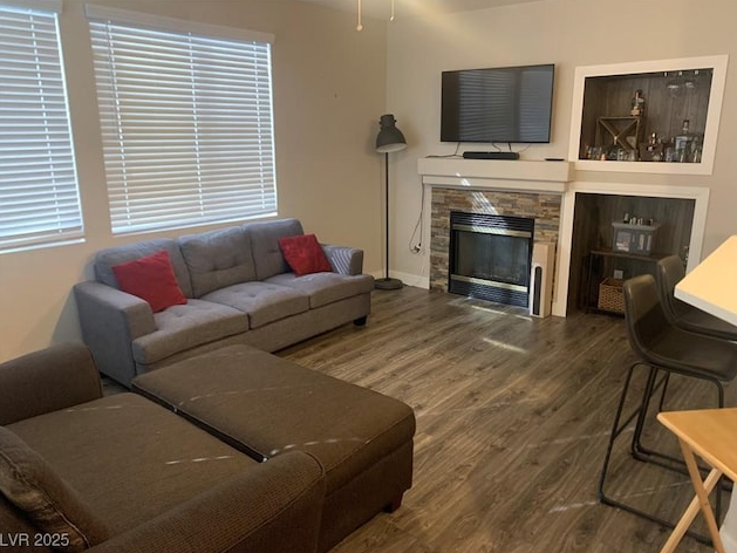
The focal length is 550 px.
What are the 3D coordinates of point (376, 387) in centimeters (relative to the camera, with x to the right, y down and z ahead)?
(5, 70, 347)

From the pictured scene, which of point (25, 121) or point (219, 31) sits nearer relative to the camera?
point (25, 121)

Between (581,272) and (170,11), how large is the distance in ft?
12.9

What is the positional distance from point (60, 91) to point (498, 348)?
11.2 ft

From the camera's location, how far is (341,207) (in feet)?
17.7

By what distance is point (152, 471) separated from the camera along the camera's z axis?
1.77m

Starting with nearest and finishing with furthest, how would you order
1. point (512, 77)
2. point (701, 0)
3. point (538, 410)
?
point (538, 410), point (701, 0), point (512, 77)

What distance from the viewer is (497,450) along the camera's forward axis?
2.77 m

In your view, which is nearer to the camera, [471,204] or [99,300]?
[99,300]

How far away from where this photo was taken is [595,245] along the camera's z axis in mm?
5028

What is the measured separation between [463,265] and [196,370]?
3.49 metres

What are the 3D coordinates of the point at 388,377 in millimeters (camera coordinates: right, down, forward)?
(131, 666, 3601)

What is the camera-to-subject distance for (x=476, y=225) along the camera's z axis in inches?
207

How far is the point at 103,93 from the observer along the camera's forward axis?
359cm

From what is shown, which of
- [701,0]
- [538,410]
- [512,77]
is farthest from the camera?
[512,77]

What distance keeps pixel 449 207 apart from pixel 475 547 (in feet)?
12.1

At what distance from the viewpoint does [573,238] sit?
4681 millimetres

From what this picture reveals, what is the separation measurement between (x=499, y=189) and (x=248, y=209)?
7.33 ft

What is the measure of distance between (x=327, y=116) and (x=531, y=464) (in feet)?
11.9

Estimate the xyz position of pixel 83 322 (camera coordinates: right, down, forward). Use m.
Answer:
(-1.84, 0.30, 3.54)

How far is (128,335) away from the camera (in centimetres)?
312

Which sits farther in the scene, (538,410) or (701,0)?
(701,0)

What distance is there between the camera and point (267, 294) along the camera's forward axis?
3.86 metres
